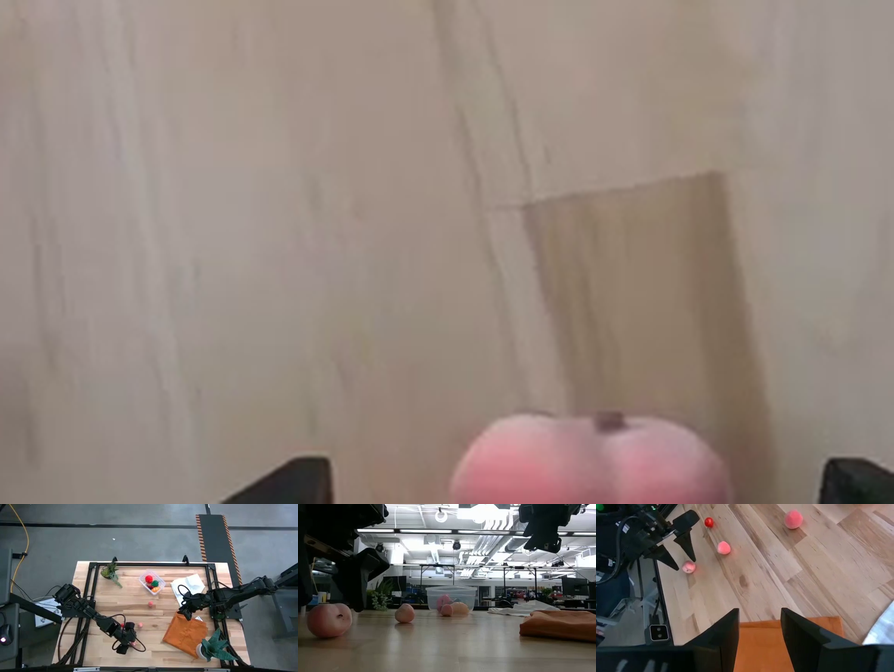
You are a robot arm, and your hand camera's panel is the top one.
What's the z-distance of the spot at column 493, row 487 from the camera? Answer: In this image, the depth of the spot at column 493, row 487 is roughly 118 mm.
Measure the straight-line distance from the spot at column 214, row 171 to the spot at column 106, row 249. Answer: distance from the spot at column 214, row 171 to the spot at column 106, row 249 is roughly 18 mm
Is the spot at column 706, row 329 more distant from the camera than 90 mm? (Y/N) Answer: Y
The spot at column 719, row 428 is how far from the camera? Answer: The spot at column 719, row 428 sits 138 mm from the camera.
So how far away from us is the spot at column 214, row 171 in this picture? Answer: From the viewpoint of this photo, the spot at column 214, row 171 is 143 mm away.
